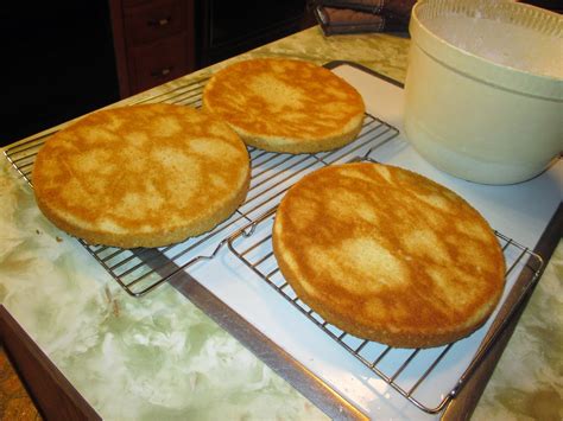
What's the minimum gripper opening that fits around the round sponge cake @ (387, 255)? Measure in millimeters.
225 millimeters
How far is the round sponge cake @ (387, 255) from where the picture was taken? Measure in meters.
0.628 meters
